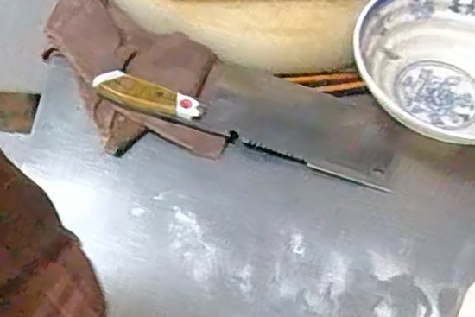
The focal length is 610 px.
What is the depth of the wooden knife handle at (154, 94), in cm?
61.1
